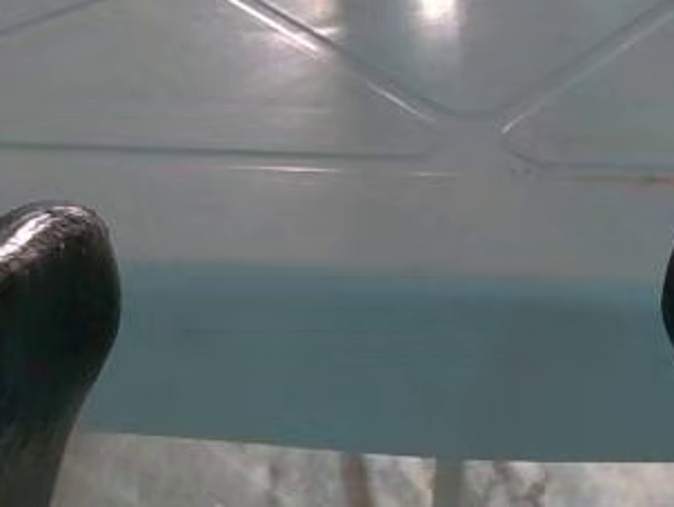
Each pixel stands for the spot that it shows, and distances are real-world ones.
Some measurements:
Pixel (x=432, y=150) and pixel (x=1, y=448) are 11.8 centimeters apart.
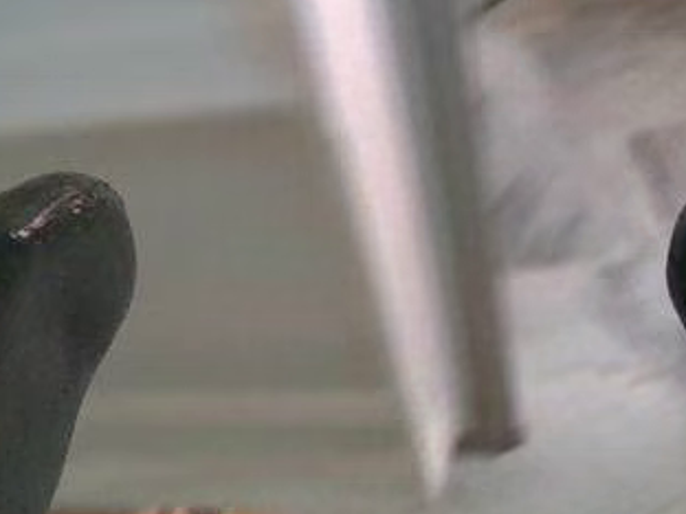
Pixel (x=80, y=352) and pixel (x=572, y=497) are 91.9 centimeters apart.
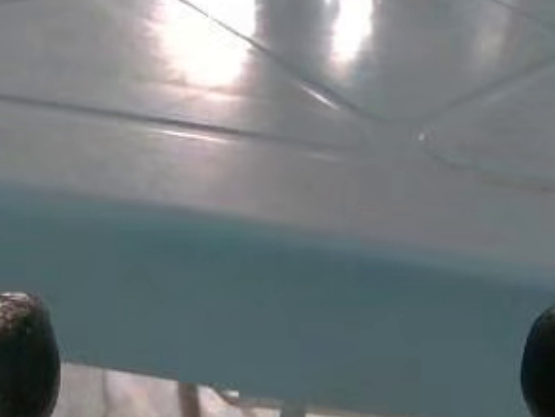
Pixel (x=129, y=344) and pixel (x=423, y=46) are 13.6 centimeters apart.
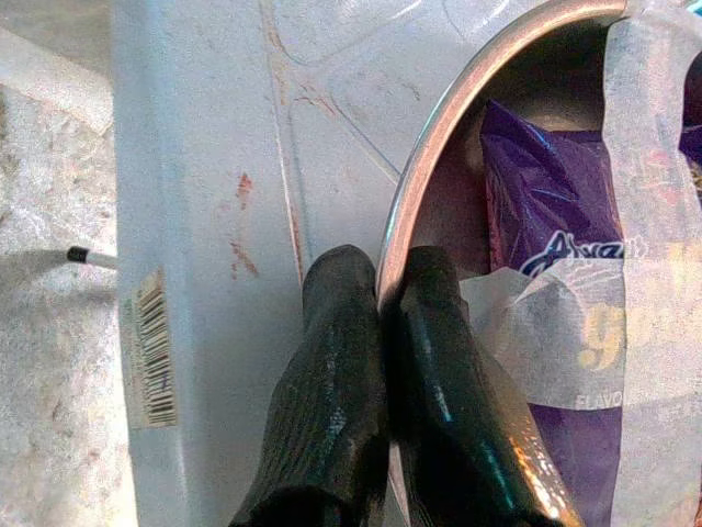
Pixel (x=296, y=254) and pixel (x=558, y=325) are 6.7 centimeters apart.
